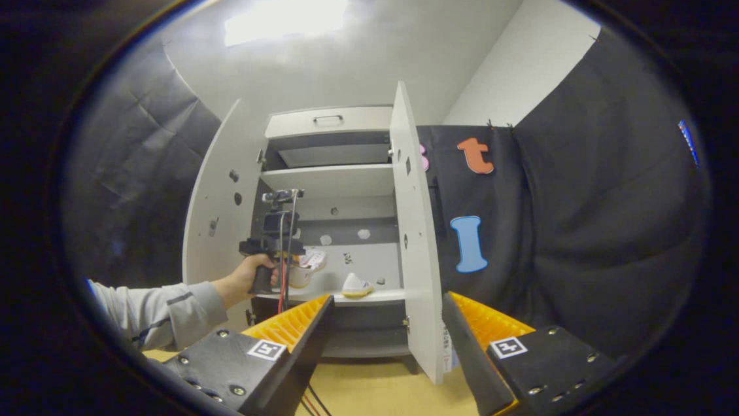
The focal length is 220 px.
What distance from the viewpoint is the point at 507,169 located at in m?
1.025

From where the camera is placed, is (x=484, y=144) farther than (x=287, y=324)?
Yes

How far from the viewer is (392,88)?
6.046 ft

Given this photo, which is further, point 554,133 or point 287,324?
point 554,133

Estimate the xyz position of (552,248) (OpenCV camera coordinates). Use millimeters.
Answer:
(948, 245, 764)

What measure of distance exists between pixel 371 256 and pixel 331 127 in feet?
1.975

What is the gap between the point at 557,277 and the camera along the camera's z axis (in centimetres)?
69.1

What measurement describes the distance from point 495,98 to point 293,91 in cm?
189.5

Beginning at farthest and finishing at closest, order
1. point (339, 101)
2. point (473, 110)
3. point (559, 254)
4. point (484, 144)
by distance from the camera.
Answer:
point (339, 101) → point (473, 110) → point (484, 144) → point (559, 254)

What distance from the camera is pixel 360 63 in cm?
148.3

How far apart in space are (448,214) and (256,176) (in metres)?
0.888

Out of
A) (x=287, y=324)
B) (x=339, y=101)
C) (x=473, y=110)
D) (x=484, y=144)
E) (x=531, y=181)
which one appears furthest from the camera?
(x=339, y=101)

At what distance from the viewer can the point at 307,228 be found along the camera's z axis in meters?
0.887

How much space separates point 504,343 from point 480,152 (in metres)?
1.284

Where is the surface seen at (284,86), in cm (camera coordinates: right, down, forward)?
(-88.0, -135.3, 162.4)

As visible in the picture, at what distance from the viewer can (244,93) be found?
5.159 ft

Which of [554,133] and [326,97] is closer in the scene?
[554,133]

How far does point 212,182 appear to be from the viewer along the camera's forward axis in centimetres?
38.9

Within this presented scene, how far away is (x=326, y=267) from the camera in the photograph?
82.8 cm

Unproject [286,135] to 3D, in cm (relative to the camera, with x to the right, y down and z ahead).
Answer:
(-31.7, -30.7, 70.4)

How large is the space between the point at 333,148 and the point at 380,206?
348 mm

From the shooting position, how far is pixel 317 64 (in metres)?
1.437

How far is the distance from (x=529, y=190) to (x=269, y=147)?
1368 mm
